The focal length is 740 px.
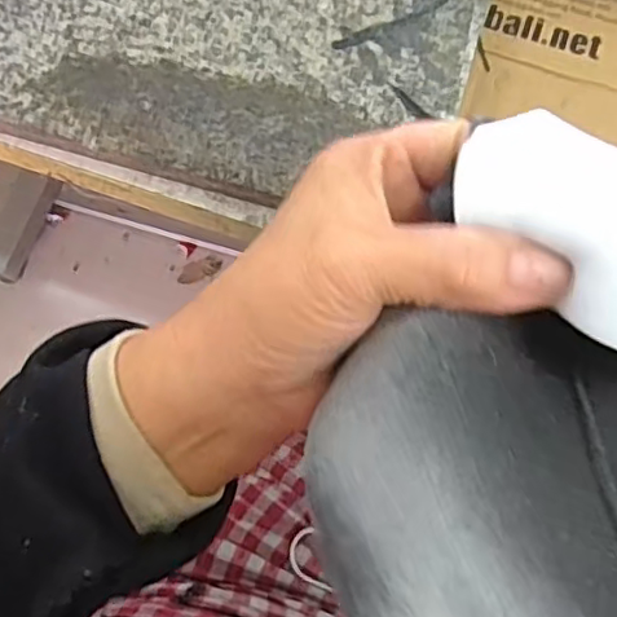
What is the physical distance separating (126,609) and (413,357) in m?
0.22

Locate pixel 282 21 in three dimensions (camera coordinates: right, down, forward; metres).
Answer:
(-0.015, -0.168, 0.413)

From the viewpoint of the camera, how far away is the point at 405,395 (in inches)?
8.14

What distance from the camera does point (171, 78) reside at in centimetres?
40.8

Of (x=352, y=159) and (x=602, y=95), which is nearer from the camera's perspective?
(x=352, y=159)

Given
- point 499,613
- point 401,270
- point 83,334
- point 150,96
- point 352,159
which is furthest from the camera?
point 150,96

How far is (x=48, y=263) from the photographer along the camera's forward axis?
1.21 m

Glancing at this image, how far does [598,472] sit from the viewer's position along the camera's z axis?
0.721 ft

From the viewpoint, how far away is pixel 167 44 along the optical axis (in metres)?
0.41

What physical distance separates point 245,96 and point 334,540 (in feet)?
0.92

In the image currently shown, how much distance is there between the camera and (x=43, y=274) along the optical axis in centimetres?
121.3

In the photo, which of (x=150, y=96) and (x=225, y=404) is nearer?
(x=225, y=404)

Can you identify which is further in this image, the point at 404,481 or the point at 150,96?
the point at 150,96

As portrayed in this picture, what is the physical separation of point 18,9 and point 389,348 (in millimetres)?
344

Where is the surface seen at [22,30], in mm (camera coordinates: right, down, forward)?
(-172, -167, 416)

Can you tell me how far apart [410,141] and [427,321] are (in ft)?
0.21

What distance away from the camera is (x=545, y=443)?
217 mm

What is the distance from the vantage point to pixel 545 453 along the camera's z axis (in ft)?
0.70

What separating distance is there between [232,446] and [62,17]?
0.969 feet

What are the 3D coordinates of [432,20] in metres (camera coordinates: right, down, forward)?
(0.072, -0.167, 0.412)

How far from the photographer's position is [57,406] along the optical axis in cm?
25.4

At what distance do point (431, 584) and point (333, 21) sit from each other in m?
0.33

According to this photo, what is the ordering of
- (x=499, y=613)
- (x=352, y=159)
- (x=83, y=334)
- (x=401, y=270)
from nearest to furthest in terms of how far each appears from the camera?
1. (x=499, y=613)
2. (x=401, y=270)
3. (x=352, y=159)
4. (x=83, y=334)
